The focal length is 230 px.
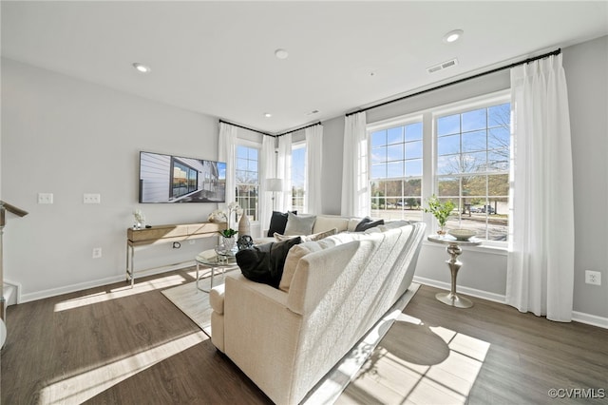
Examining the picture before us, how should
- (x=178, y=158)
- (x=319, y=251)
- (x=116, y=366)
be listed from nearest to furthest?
(x=319, y=251) → (x=116, y=366) → (x=178, y=158)

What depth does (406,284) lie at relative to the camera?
2.78 m

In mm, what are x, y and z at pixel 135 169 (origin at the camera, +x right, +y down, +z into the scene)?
(-2538, -493, 3414)

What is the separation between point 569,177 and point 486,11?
1.77 meters

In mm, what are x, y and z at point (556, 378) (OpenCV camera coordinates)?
(1701, 1188, 1529)

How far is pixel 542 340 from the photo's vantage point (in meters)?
1.94

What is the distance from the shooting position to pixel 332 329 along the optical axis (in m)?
1.42

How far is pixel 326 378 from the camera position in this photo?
150 centimetres

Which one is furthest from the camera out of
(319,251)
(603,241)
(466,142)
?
(466,142)

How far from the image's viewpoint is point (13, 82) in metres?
2.53

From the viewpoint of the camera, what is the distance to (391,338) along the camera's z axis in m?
1.96

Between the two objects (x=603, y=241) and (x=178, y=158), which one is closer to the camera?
(x=603, y=241)

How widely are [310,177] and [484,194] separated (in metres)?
2.77

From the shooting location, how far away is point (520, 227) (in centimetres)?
251

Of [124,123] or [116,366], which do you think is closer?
[116,366]

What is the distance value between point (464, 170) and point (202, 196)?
4123 mm

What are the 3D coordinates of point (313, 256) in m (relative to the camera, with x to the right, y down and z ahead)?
(0.05, 0.28, 1.17)

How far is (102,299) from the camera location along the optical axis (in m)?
2.64

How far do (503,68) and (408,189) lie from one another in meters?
1.75

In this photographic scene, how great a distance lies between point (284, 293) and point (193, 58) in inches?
105

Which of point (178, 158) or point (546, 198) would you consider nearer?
point (546, 198)

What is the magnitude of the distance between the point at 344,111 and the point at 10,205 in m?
4.47

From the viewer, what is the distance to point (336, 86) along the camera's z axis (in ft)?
10.2
